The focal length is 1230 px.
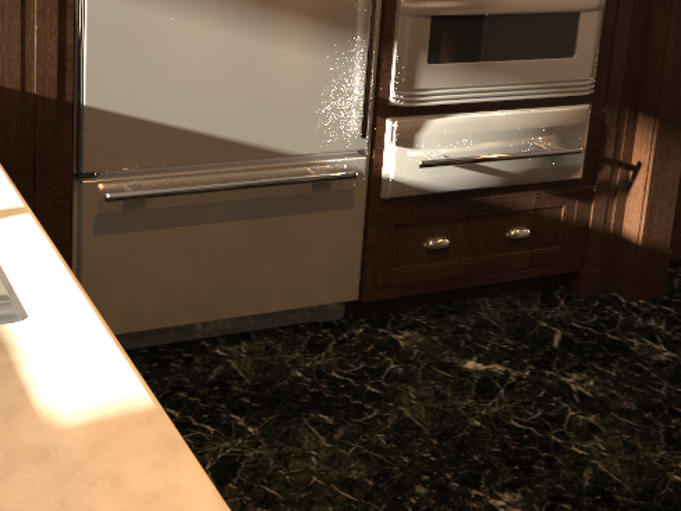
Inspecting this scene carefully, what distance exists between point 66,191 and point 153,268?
359 millimetres

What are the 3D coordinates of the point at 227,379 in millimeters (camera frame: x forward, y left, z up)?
(3608, 323, -350)

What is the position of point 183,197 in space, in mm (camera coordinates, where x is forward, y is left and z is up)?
(3507, 447, 167)

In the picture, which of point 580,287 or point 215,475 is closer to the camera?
point 215,475

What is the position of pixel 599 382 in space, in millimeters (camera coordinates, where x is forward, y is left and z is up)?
(3748, -776, -375)

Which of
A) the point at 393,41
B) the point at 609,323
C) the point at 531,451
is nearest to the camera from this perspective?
the point at 531,451

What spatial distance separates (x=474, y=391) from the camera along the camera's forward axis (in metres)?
3.64

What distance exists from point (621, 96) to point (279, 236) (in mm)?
1287

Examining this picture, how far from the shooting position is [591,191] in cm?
419

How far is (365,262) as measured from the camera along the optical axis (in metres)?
3.88

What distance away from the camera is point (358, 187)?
376 cm

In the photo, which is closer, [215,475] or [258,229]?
[215,475]

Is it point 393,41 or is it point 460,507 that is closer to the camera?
point 460,507

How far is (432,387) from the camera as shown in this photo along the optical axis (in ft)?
12.0

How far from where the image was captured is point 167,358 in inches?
146

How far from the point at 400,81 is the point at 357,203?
40 cm

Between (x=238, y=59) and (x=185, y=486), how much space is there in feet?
7.00

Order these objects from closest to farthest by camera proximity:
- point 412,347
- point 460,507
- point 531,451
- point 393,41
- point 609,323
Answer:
1. point 460,507
2. point 531,451
3. point 393,41
4. point 412,347
5. point 609,323

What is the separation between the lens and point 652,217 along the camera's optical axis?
4217 mm

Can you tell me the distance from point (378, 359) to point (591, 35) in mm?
1241

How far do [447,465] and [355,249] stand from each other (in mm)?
834

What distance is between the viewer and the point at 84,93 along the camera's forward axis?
326 centimetres

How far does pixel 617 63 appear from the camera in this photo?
13.2ft
